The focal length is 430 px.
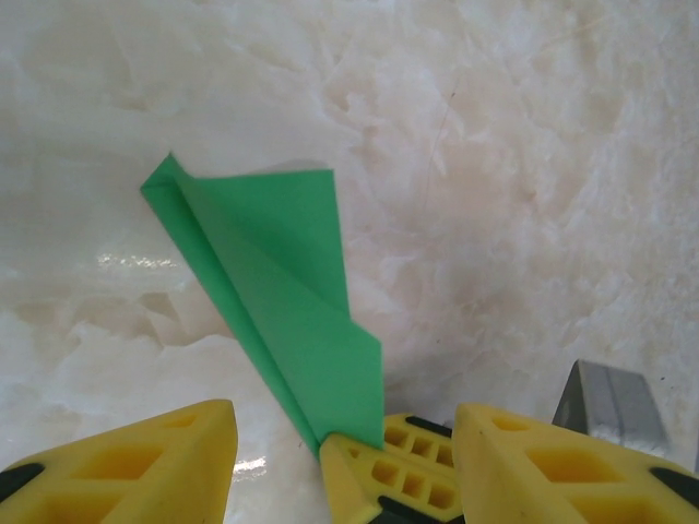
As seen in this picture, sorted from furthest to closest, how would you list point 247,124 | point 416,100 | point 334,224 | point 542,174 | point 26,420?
point 542,174 > point 416,100 > point 334,224 > point 247,124 > point 26,420

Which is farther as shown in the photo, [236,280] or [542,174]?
[542,174]

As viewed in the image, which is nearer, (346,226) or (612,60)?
(346,226)

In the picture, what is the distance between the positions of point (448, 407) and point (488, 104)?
0.582 feet

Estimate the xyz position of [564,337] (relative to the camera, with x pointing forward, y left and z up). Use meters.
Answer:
(0.311, -0.162, -0.053)

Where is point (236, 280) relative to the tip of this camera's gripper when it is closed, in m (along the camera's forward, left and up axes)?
(0.074, 0.042, 0.029)

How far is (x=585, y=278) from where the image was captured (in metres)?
0.32

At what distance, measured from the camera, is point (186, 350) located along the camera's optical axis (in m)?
0.16

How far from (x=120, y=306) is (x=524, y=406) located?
0.846ft

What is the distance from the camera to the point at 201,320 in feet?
0.54

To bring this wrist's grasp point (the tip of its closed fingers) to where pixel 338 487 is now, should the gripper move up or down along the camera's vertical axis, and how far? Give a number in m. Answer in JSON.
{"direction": "down", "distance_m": 0.054}

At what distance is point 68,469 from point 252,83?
14.8 centimetres

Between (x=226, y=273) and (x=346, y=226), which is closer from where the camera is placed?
(x=226, y=273)

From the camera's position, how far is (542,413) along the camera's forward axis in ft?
0.99

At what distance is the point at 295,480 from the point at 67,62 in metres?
0.18

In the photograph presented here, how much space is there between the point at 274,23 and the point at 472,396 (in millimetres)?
223

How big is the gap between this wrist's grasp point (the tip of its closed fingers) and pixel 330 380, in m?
0.09

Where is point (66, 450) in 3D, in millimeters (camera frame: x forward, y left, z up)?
(68, 45, -30)

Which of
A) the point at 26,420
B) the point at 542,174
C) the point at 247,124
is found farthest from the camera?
the point at 542,174

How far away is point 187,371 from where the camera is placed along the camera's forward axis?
0.16m

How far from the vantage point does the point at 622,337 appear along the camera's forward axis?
1.192 ft

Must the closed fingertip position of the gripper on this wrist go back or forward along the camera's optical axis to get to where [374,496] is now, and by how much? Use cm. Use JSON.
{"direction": "forward", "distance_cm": 6.3}

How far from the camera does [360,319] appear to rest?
20.8 cm

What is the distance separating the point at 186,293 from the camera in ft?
0.53

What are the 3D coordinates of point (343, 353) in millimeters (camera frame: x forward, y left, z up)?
(178, 0, -36)

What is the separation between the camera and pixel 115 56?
143 mm

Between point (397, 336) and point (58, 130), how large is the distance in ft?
0.55
